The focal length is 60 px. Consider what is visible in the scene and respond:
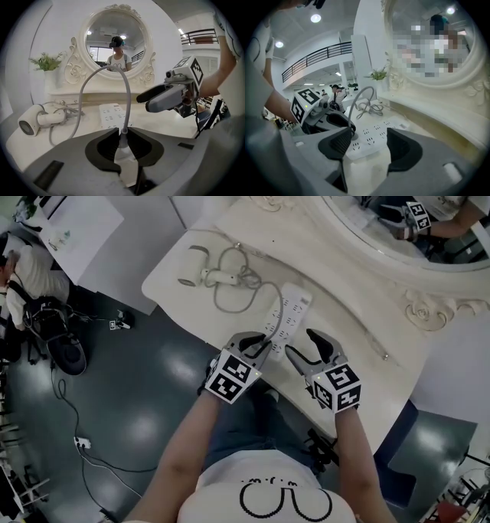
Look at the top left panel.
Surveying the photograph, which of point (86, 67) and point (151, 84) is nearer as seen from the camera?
point (86, 67)

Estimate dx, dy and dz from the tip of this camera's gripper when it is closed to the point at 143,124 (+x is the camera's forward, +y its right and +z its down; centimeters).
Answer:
(8.4, 7.0, 4.3)

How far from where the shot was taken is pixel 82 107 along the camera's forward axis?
0.855 feet

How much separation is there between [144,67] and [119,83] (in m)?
0.23

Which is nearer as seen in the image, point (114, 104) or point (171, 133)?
point (171, 133)

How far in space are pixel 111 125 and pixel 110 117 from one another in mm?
32

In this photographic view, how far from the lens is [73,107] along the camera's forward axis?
233 millimetres

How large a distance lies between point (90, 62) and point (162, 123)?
1.563 ft

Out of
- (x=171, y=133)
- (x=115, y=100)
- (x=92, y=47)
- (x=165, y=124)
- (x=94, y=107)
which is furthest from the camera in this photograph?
(x=92, y=47)

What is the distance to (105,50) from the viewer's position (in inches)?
136.14

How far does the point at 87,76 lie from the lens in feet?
1.01

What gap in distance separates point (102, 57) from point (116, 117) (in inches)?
188.60

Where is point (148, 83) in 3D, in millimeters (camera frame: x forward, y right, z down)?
(444, 213, -122)

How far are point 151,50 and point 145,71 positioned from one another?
195mm

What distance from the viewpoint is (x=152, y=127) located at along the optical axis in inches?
7.17

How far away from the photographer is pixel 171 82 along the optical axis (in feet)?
0.42

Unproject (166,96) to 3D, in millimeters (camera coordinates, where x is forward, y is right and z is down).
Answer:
(81, 73, -4)

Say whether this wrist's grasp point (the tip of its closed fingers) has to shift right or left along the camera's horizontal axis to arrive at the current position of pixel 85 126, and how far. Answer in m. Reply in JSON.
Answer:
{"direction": "left", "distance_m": 0.126}

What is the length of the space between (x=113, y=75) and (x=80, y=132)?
13.01 inches

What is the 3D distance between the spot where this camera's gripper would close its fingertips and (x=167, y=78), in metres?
0.17

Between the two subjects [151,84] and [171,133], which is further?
[151,84]

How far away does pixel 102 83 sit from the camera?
1.141 ft

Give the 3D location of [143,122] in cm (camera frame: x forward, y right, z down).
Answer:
(20.4, 8.1, 9.4)

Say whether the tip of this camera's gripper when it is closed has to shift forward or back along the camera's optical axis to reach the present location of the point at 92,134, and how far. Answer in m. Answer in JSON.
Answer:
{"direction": "back", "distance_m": 0.042}

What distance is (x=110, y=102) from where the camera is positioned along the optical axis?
0.35 meters

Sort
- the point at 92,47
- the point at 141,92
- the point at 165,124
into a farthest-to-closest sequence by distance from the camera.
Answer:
the point at 92,47 → the point at 141,92 → the point at 165,124

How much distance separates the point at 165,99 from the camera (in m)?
0.08
